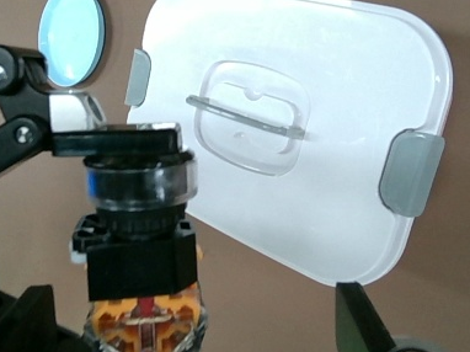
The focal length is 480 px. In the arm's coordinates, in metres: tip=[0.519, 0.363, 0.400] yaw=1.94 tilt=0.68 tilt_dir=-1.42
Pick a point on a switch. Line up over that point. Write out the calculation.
Switch: pixel (139, 234)
Where the gripper would land: (195, 292)
Offset right in the image ≈ 0.005 m, after correcting for the viewing angle (in raw pixels, the point is left of the landing spot)
Offset up in the image ≈ 0.026 m
Image right, in the arm's axes = (cos(yaw), sin(yaw)) = (cos(1.94), sin(1.94)) = (-0.361, 0.933)
Image up, in the arm's axes = (-sin(yaw), cos(yaw)) = (-0.933, -0.361)
Move = offset right × image right + offset up × image up = 0.005 × (-0.361, 0.933) + 0.026 × (-0.933, -0.361) = (-0.026, -0.005) m
New position = tip + move = (0.519, 0.363) + (-0.026, -0.005) = (0.493, 0.358) m
Length of the move = √((-0.026)² + (-0.005)²) = 0.026 m
Already lined up (within 0.02 m)? 0.026 ≥ 0.02, so no
